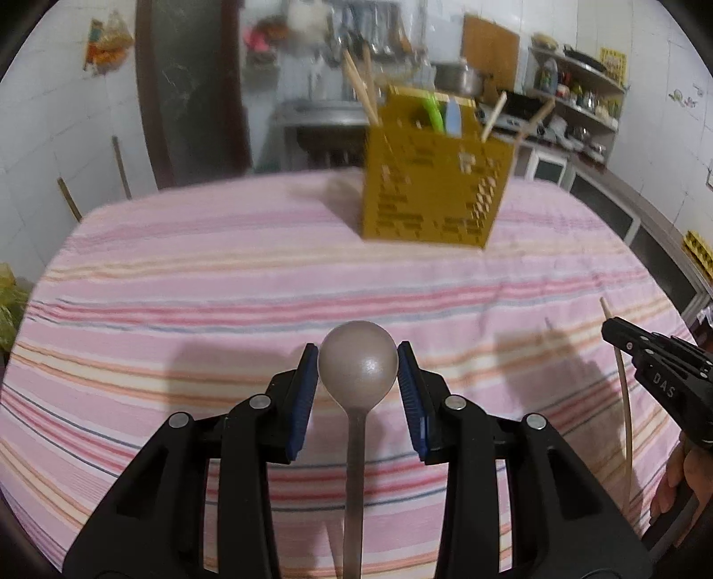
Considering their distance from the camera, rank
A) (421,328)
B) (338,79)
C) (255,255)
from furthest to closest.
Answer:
(338,79), (255,255), (421,328)

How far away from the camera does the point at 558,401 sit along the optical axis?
0.163 meters

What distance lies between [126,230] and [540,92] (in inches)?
83.96

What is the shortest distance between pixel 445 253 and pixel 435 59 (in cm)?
150.0

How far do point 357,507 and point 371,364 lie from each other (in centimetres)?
6.1

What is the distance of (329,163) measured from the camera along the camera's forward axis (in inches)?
42.43

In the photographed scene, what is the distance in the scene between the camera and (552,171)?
1128 mm

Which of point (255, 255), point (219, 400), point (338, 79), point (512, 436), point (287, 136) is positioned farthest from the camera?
point (338, 79)

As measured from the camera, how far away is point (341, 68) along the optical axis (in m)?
1.087

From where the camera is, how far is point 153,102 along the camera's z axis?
3.159ft

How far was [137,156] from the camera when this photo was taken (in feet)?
3.742

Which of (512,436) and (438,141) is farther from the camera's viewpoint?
(438,141)

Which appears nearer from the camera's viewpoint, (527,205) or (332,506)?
(332,506)

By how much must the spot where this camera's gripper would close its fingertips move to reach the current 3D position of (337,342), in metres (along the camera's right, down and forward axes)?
(-0.008, -0.011, -0.018)

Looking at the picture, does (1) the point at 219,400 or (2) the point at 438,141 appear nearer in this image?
(1) the point at 219,400

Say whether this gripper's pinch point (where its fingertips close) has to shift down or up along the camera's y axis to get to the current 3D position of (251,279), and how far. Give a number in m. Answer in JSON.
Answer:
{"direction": "up", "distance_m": 0.039}

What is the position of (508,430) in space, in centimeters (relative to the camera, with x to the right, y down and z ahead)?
(4.7, 4.5, 6.7)

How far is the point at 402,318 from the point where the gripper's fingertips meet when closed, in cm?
9.9

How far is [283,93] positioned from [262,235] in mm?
1321

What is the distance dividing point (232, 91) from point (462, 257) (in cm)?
149.7

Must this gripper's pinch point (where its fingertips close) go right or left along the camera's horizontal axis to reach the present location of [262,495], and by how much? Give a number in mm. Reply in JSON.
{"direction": "left", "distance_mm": 21}

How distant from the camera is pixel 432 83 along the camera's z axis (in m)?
1.212

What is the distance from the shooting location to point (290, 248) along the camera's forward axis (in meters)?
0.280

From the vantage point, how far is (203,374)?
173 millimetres

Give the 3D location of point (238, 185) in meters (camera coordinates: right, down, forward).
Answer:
(-0.184, -0.152, 0.382)

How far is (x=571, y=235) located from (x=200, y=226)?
21.74 inches

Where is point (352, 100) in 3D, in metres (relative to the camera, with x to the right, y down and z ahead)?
(-0.022, -0.943, 1.194)
